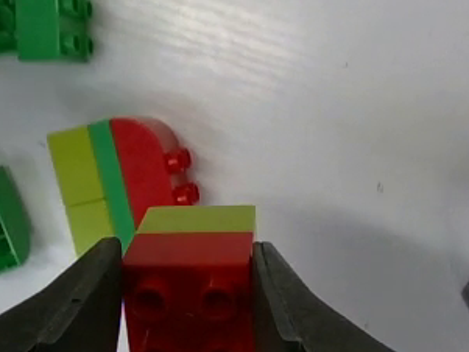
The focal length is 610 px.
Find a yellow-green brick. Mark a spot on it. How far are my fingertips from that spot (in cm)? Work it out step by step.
Where the fingertips would meet: pixel (185, 255), depth: about 14.9 cm
Yellow-green brick: pixel (74, 158), depth: about 25.5 cm
Ahead = object depth - fingertip depth = 25.5 - 14.9 = 10.6 cm
Right of the fingertips: about -5.1 cm
Down from the fingertips: about -2.7 cm
Straight-line distance = sqrt(ahead^2 + right^2 + down^2) = sqrt(10.6^2 + (-5.1)^2 + (-2.7)^2) = 12.1 cm
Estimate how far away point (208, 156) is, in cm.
27.6
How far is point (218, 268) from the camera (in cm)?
14.1
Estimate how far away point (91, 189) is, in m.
0.256
